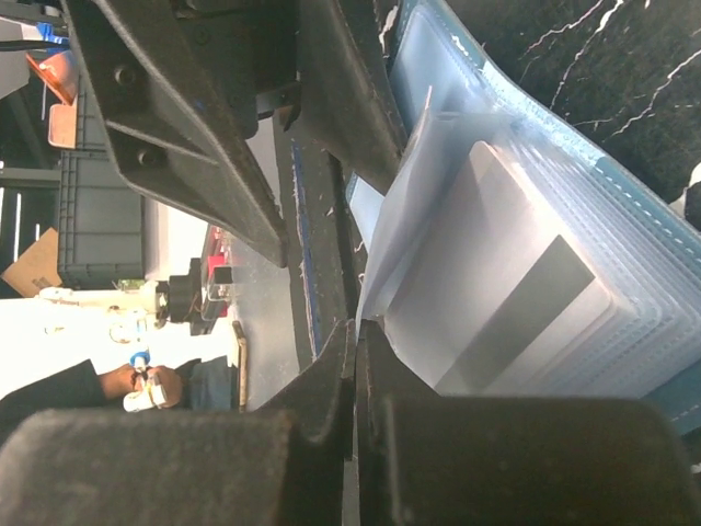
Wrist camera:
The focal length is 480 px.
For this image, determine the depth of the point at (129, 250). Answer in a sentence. The camera sees the point at (129, 250) at a depth of 2.234 meters.
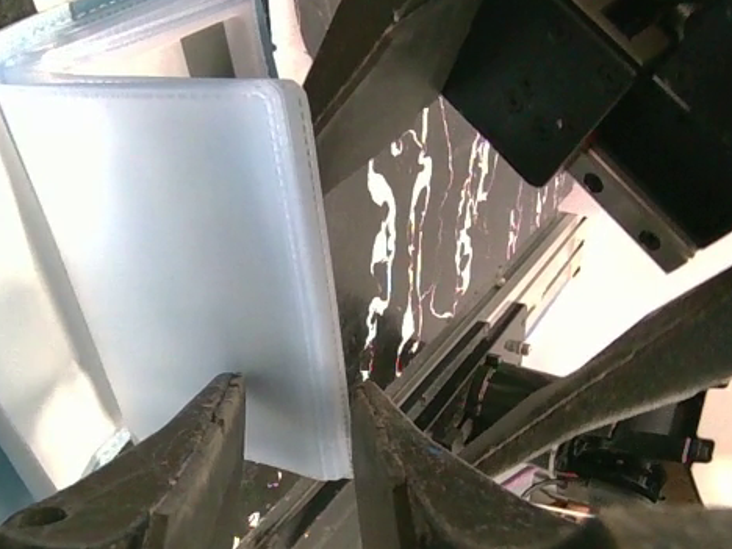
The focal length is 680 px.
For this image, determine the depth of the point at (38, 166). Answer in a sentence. The camera sees the point at (38, 166) at a depth of 0.132 meters.
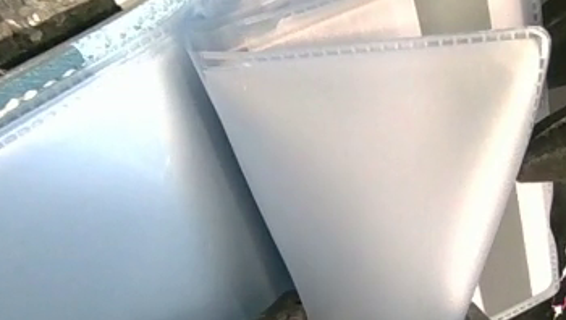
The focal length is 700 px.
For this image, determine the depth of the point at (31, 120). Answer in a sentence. The camera sees the point at (31, 120) at a depth of 0.107 meters.
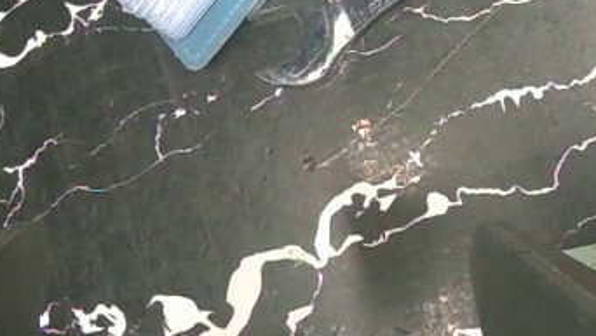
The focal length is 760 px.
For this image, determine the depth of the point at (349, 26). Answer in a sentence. The camera sees the point at (349, 26) at a depth of 0.231 meters.
